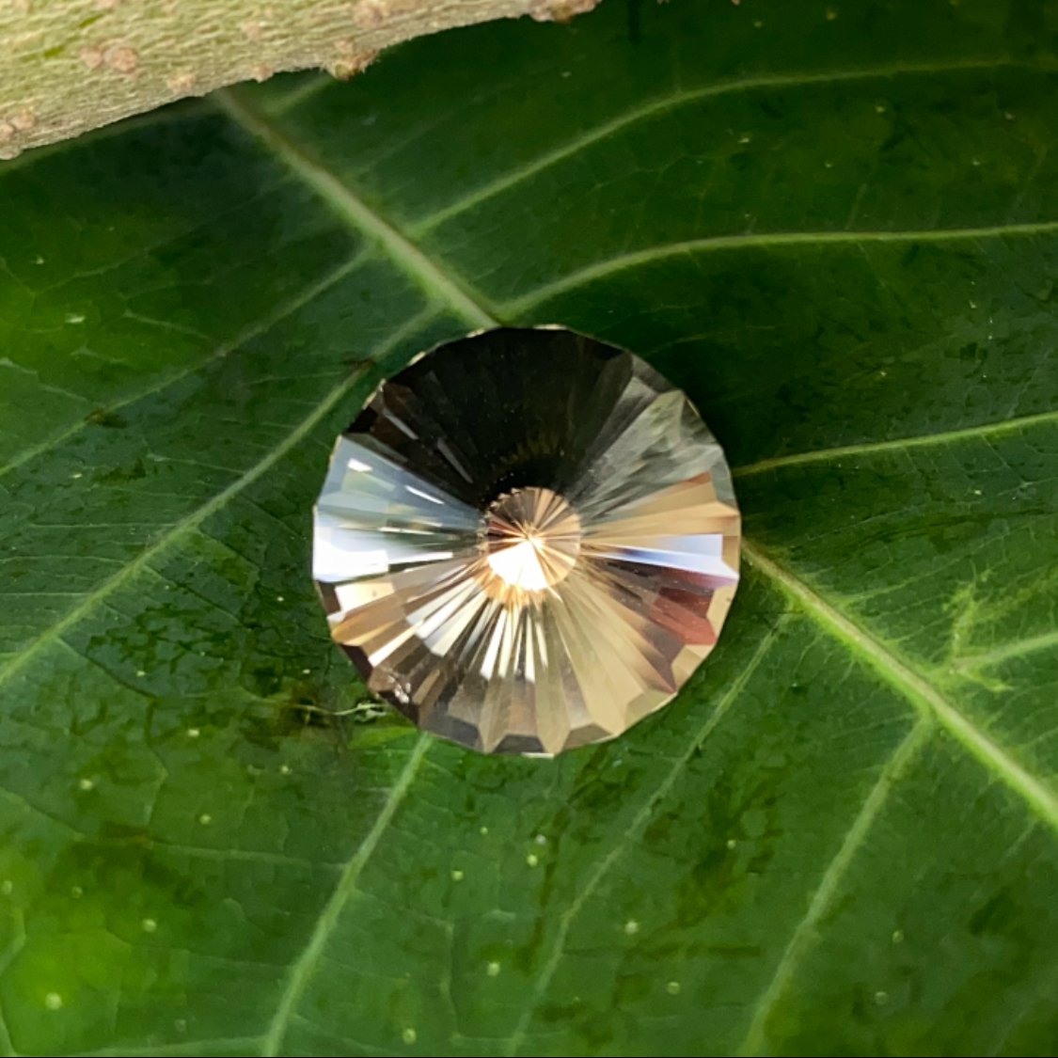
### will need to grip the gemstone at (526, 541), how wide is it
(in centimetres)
1.4

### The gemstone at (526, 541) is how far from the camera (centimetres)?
4.8

